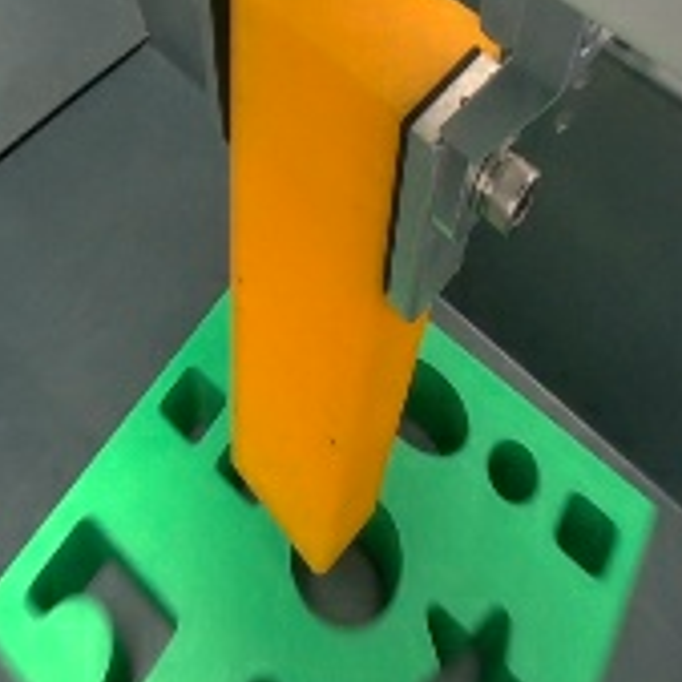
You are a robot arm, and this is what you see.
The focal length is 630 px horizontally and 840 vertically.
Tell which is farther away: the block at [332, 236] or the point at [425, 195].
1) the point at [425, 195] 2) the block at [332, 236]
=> 2
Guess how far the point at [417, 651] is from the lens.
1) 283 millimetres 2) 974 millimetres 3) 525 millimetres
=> 1
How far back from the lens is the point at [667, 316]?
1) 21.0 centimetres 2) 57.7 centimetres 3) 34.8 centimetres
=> 3
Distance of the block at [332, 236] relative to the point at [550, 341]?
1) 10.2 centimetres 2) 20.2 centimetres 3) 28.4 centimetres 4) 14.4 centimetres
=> 3
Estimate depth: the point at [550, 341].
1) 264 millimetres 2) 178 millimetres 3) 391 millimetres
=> 3
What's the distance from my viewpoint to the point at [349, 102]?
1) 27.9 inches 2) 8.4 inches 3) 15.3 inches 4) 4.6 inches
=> 4
